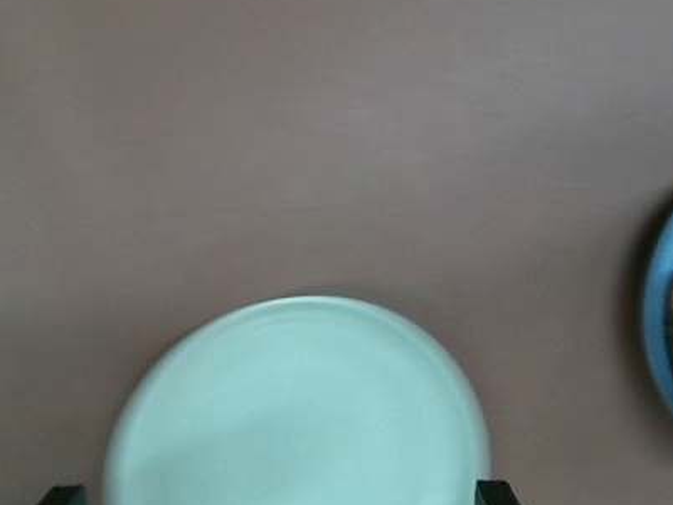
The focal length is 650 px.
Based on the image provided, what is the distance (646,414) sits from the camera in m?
0.416

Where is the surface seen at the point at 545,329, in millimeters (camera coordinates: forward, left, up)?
(400, -128, -47)

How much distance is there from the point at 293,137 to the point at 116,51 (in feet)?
0.344

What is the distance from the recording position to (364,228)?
0.376 meters

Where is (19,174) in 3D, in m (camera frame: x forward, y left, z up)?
(0.339, 0.167, 0.041)

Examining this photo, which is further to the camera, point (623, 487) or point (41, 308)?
point (623, 487)

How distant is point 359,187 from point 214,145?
0.085 meters

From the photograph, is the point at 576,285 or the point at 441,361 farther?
the point at 576,285

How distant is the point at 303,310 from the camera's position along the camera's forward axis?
1.159 feet

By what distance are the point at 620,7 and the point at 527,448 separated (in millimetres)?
277

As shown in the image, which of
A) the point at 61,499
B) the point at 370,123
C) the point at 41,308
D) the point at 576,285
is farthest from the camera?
the point at 576,285

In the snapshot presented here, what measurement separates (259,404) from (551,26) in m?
0.282

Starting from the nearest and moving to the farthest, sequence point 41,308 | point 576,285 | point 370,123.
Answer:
point 41,308 → point 370,123 → point 576,285

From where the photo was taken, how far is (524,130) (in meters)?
0.392

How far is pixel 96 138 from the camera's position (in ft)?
1.135

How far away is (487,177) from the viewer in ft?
1.276

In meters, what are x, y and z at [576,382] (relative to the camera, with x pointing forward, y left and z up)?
(0.405, -0.148, -0.081)

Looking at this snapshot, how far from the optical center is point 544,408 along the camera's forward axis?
40.2 cm

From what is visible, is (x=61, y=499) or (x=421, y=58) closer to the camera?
(x=61, y=499)

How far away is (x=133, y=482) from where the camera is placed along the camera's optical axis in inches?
13.42

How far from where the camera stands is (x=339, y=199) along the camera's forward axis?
372 mm

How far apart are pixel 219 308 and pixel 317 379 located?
67 millimetres
